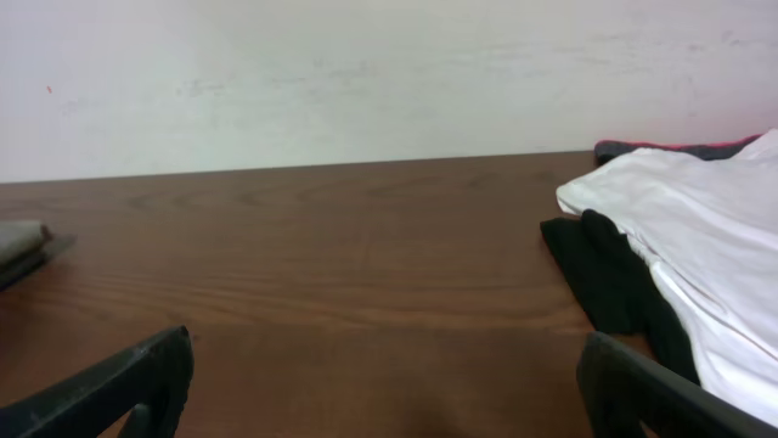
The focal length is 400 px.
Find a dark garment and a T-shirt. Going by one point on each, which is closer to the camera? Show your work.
Dark garment: at (608, 274), depth ≈ 32.3 cm
T-shirt: at (693, 219), depth ≈ 36.4 cm
Depths: 32.3 < 36.4
Closer to the camera: dark garment
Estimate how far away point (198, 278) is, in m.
0.42
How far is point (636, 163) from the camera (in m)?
0.45
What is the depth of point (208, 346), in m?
0.33
